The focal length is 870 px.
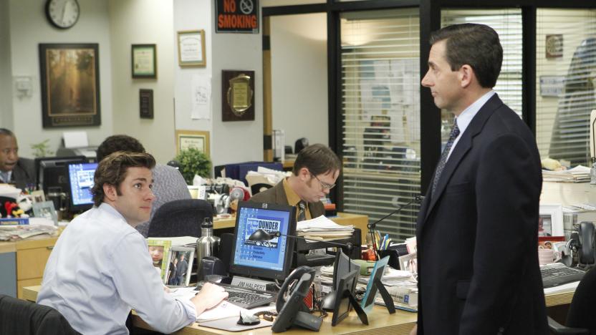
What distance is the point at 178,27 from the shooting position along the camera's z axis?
7602 millimetres

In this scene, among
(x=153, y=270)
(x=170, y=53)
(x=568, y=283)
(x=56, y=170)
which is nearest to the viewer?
(x=153, y=270)

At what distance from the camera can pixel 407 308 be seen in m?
3.41

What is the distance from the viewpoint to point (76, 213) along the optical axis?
6.30m

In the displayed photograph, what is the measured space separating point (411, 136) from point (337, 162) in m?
2.48

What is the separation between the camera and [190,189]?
6277mm

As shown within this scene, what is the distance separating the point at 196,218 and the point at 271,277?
141cm

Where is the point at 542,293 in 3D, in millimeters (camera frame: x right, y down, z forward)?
(707, 365, 2512)

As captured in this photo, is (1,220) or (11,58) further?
(11,58)

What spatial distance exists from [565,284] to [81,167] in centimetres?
367

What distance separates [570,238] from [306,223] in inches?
51.8

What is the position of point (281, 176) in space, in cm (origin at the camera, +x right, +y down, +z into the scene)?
(-12, 7, 668)

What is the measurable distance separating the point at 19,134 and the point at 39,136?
21cm

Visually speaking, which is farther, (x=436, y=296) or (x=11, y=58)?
(x=11, y=58)

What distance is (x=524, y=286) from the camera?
2.45 meters

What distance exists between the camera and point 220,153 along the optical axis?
24.5 ft

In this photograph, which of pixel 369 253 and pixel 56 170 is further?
pixel 56 170

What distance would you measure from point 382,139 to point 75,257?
427cm

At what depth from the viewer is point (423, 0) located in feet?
20.1

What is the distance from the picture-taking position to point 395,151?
23.0 feet

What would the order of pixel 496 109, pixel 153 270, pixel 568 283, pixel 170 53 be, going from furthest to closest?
1. pixel 170 53
2. pixel 568 283
3. pixel 153 270
4. pixel 496 109

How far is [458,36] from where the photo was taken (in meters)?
2.47

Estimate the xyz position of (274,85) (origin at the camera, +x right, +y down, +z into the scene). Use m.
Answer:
(-0.26, -0.88, 9.29)
